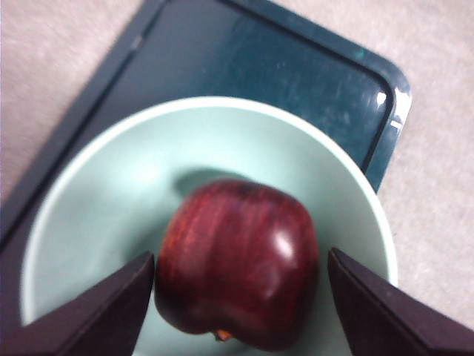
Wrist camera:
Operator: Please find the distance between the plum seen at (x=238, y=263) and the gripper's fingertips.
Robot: 20 millimeters
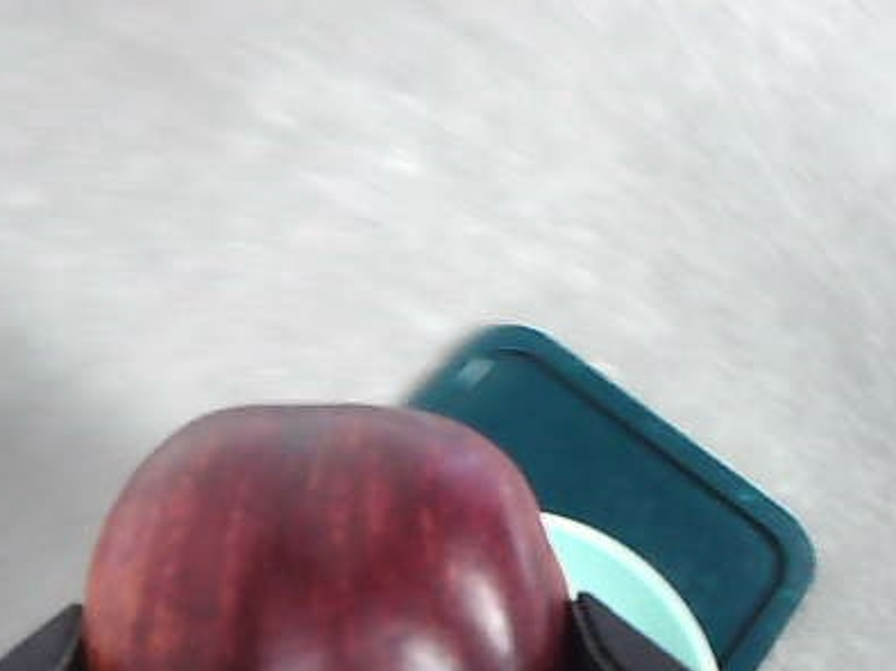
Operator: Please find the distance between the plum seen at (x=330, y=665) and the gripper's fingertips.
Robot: 28 millimeters
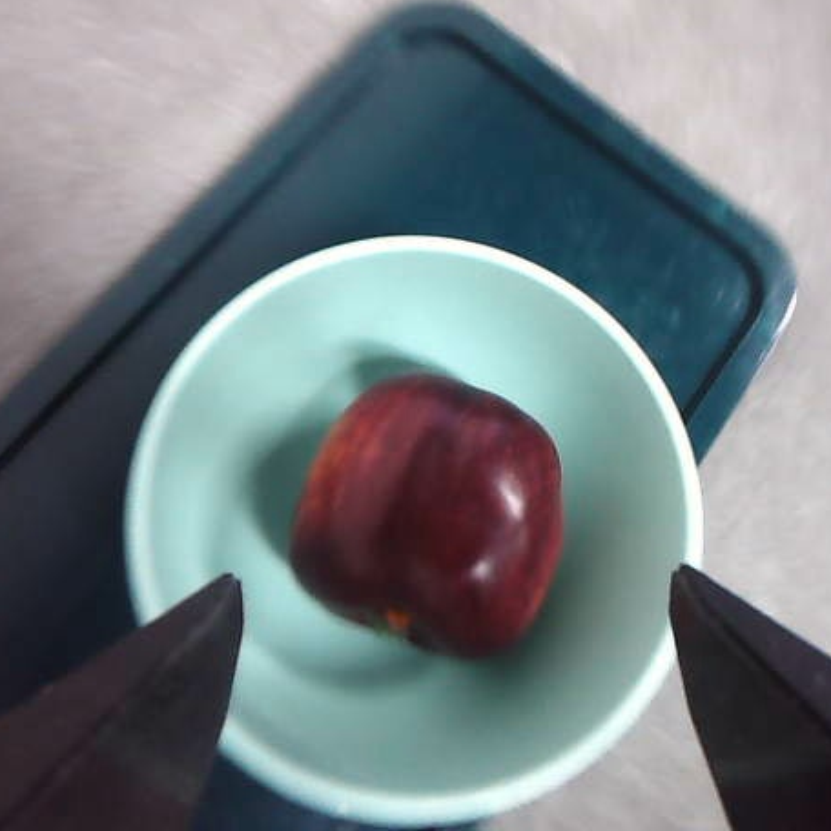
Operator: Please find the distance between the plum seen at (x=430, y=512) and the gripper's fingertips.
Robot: 63 millimeters
